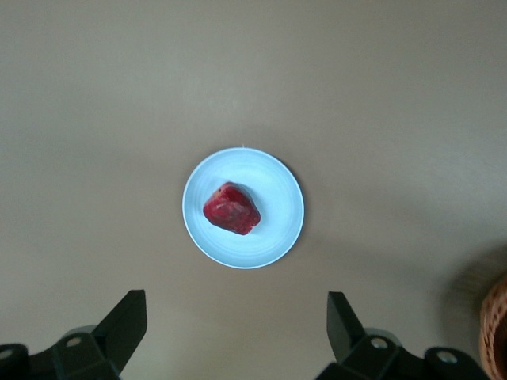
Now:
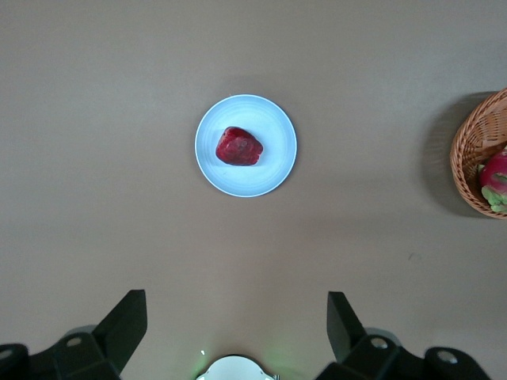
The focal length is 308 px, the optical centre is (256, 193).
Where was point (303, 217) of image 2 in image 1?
[282, 306]
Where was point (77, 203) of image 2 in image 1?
[44, 201]
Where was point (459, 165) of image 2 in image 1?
[492, 327]
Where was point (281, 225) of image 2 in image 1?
[255, 306]
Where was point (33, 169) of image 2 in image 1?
[10, 149]
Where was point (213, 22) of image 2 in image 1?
[251, 55]
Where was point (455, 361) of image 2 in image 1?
on the gripper
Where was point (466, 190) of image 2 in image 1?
[491, 360]
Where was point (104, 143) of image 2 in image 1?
[90, 149]
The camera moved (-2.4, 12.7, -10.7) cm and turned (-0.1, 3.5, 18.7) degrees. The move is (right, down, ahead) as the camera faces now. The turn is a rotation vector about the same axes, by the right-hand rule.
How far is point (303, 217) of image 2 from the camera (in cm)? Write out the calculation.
Match in image 1: (282, 306)
Lens distortion: small
Without the rotation = (282, 306) rotated by (0.1, -3.5, -18.7) degrees = (298, 293)
Disparity in y = 293 − 217 = 76 px
Pixels from centre = 293 − 193 = 100 px
Depth = (focal length × move down − pixels from centre × move ahead) ÷ disparity = (308 × 12.7 − 100 × (-10.7)) ÷ 76 = (3911.6 − (-1070)) ÷ 76 = 4981.6 ÷ 76 = 65.5 cm
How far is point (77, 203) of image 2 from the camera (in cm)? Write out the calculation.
Match in image 1: (44, 201)
Lens distortion: small
Without the rotation = (44, 201) rotated by (0.1, -3.5, -18.7) degrees = (30, 275)
Disparity in y = 275 − 203 = 72 px
Pixels from centre = 275 − 193 = 82 px
Depth = (focal length × move down − pixels from centre × move ahead) ÷ disparity = (308 × 12.7 − 82 × (-10.7)) ÷ 72 = (3911.6 − (-877.4)) ÷ 72 = 4789 ÷ 72 = 66.5 cm
